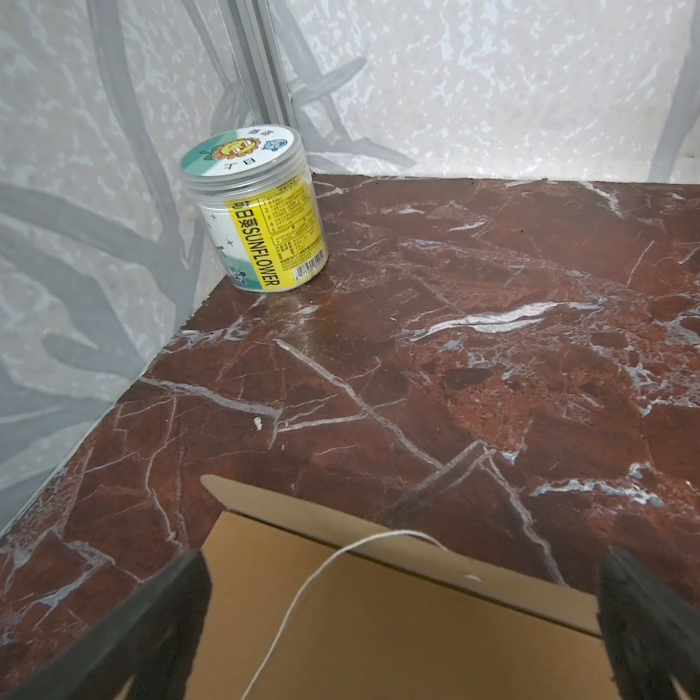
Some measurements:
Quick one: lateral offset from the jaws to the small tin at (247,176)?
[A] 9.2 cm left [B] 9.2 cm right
A
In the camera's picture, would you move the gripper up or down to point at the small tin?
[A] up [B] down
A
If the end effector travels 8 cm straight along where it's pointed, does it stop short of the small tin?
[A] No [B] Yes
B
